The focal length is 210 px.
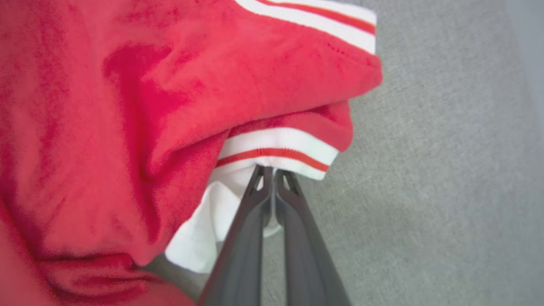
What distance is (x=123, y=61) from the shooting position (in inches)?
3.79

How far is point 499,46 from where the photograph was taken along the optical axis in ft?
0.52

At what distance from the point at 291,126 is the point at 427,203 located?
12.6 cm

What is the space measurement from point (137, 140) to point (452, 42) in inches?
8.35

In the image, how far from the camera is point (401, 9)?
0.14 meters

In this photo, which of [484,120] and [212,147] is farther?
[484,120]

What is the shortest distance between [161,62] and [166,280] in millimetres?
124

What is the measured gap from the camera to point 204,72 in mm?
96

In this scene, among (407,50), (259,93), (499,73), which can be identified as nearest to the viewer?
(259,93)

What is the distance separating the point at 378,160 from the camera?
14.1cm

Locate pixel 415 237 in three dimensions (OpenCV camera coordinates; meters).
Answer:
(0.104, 0.061, 0.151)

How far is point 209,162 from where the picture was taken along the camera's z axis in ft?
0.32

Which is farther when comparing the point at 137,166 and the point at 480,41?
the point at 480,41

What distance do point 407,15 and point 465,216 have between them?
154 millimetres

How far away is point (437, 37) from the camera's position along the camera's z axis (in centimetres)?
14.4

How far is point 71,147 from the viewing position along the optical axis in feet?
0.34

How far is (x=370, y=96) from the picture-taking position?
13.6cm

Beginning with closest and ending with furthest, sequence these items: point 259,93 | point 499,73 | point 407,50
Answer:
1. point 259,93
2. point 407,50
3. point 499,73

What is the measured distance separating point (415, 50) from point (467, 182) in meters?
0.11

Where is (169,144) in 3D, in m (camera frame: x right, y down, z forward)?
(-0.045, -0.004, 0.093)

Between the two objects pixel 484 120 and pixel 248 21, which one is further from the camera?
pixel 484 120

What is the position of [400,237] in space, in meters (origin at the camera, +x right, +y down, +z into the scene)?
(0.091, 0.060, 0.148)

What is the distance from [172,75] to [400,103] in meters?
0.14
